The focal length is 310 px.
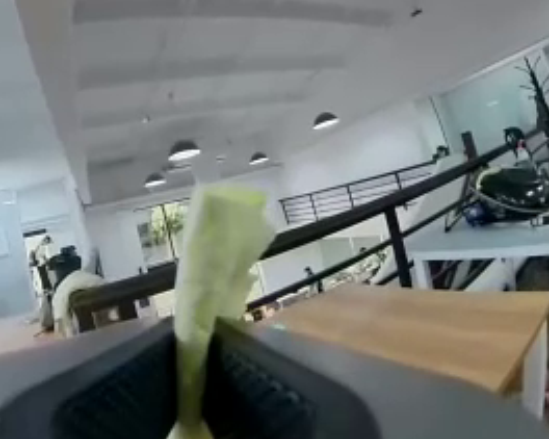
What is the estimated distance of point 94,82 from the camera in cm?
376.8

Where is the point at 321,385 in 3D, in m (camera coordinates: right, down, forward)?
(0.012, 0.039, 0.073)

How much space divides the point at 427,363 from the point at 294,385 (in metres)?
0.716

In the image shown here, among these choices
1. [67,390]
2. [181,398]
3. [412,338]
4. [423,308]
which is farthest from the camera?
[423,308]

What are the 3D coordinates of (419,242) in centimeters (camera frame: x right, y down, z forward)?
(75.6, 13.0, 166.0)

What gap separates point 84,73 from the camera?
350.7 centimetres

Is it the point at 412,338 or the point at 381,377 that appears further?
the point at 412,338

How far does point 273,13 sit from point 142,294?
4078 mm

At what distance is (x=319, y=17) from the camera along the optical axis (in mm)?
4091

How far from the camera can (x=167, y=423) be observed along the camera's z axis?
0.313 feet

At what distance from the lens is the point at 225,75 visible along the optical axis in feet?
15.648

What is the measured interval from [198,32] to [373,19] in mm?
2987

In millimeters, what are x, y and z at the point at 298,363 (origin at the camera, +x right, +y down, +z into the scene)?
(7, 37, 81)

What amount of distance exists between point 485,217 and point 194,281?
5.512 ft

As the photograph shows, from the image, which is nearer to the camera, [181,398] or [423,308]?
[181,398]

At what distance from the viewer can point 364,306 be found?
1.043 meters

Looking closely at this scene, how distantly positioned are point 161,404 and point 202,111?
608.4 centimetres

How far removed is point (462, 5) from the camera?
4.128m

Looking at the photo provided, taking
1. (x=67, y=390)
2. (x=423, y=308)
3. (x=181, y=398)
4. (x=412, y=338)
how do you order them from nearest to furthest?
(x=67, y=390), (x=181, y=398), (x=412, y=338), (x=423, y=308)

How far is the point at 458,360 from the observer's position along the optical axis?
623mm

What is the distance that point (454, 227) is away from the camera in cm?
162.4

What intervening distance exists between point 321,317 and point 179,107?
17.241 feet

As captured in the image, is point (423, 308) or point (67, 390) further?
point (423, 308)
